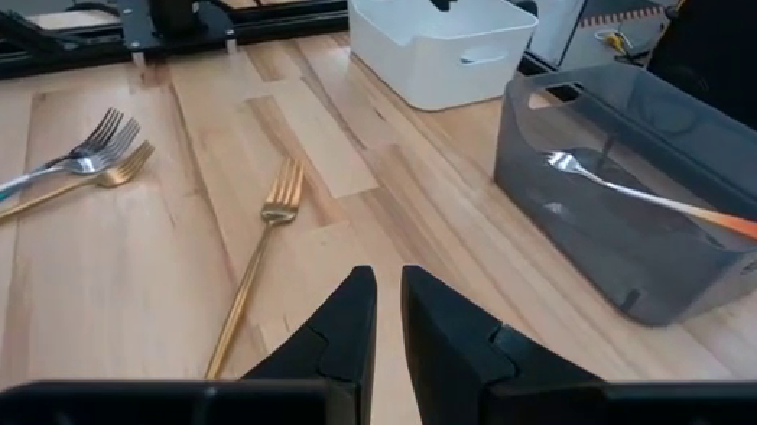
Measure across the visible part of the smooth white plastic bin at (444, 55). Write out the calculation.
Actual size ~ 20.2 cm
Edges: (351, 47), (527, 42)
Size in the image = sqrt((527 - 351)**2 + (47 - 42)**2) = 176 px
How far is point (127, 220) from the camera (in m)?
0.35
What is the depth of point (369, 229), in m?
0.35
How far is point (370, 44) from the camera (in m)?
0.53
